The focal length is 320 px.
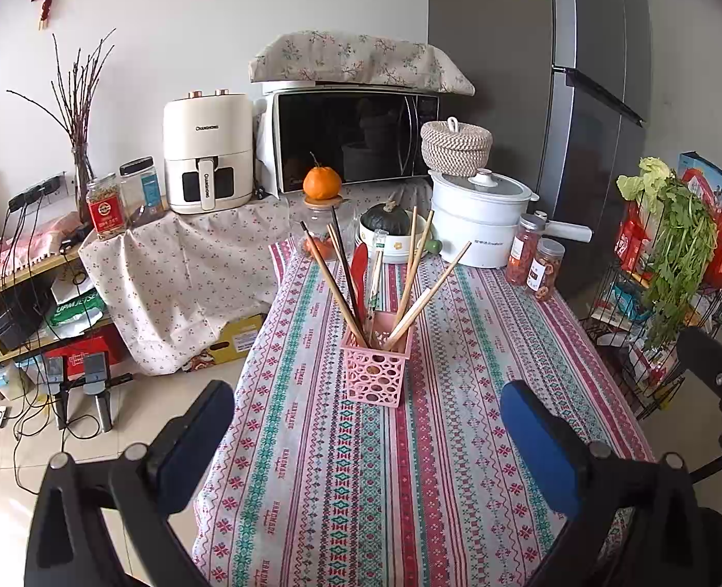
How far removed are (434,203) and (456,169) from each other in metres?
0.093

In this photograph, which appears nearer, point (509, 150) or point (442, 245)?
point (442, 245)

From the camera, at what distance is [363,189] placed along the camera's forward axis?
2.785 feet

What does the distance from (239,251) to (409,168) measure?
1.689ft

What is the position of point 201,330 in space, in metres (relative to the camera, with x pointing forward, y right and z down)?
(0.722, -0.402, 0.091)

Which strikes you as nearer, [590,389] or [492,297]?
[590,389]

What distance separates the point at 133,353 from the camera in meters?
0.713

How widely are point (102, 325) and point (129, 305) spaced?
0.209m

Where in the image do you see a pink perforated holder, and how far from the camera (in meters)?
(378, 369), 0.356 meters

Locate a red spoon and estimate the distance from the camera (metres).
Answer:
(361, 273), 0.382 metres

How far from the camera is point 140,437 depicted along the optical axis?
0.609 metres

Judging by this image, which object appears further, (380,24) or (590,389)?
(380,24)

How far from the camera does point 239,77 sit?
75.9 cm

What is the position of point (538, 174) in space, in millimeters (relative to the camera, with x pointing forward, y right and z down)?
(728, 487, -327)

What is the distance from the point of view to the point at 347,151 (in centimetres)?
73.6

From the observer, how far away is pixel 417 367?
449 millimetres

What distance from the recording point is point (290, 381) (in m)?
0.423

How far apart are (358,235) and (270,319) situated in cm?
28.8

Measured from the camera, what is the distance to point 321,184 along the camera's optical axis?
622 millimetres
